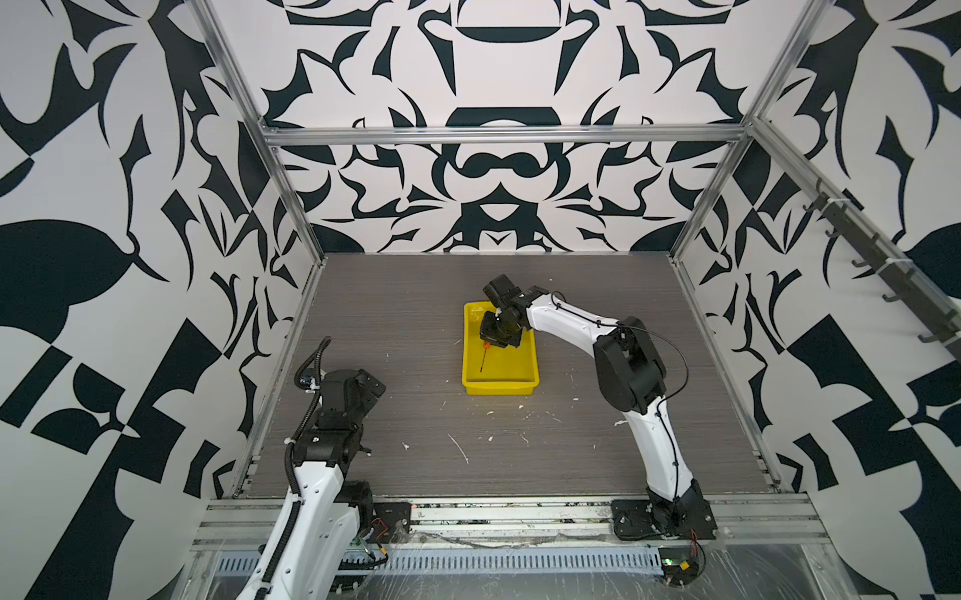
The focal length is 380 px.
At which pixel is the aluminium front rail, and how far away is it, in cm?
(748, 521), 77.2 cm
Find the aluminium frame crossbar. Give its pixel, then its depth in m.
(727, 134), 0.965 m
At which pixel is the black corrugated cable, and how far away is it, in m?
(294, 486), 0.518 m
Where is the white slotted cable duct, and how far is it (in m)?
(585, 561), 0.716 m
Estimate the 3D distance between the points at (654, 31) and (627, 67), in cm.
7.9
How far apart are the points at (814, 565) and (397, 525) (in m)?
0.79
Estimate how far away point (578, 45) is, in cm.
81.8
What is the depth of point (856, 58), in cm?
68.3
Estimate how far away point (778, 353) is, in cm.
85.6
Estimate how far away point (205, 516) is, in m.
0.77
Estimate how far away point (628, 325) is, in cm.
60.2
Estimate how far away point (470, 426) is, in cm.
88.2
